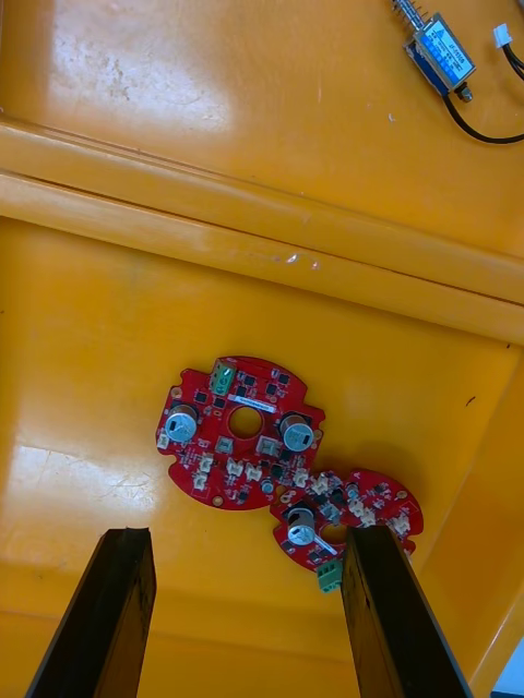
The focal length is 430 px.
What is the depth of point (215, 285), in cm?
22.8
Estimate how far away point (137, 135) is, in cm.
20.5
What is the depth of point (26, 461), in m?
0.257
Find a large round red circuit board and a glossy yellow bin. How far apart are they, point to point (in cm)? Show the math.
Large round red circuit board: pixel (213, 464), depth ≈ 24.5 cm
Glossy yellow bin: pixel (146, 194), depth ≈ 15.4 cm
Offset in the image plane ≈ 12.5 cm
Depth offset = 24.5 − 15.4 = 9.1 cm
Distance = √(offset in the image plane² + depth offset²) = √(12.5² + 9.1²) = 15.5 cm
